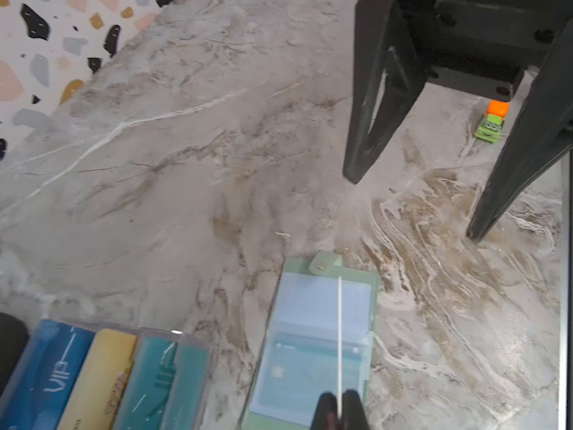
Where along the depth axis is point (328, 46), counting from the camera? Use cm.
57.5 centimetres
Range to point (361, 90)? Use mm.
161 millimetres
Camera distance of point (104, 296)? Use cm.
39.1 centimetres
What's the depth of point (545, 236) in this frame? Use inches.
14.0 inches
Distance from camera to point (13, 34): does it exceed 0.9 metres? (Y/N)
N
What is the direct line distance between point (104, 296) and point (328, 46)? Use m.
0.468 metres
